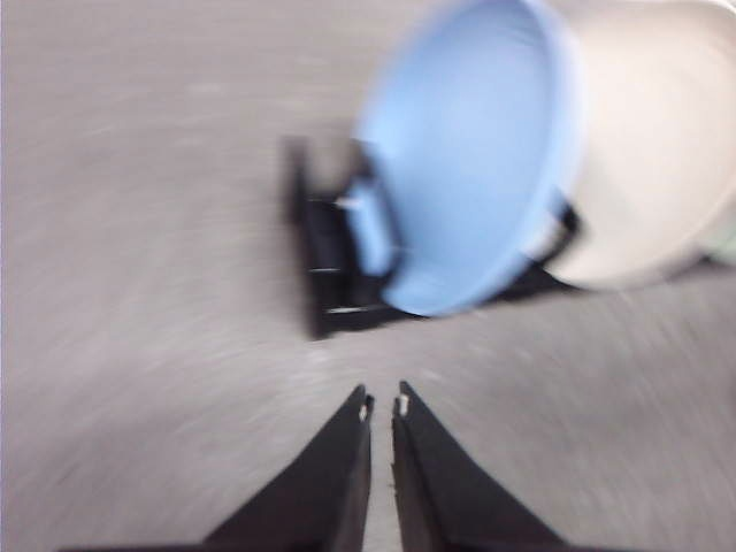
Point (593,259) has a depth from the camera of 376 millimetres.
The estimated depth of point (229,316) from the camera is 366 millimetres.
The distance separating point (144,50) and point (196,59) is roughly 51 millimetres.
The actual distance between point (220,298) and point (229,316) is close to 17 millimetres.
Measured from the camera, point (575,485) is 328 millimetres away.
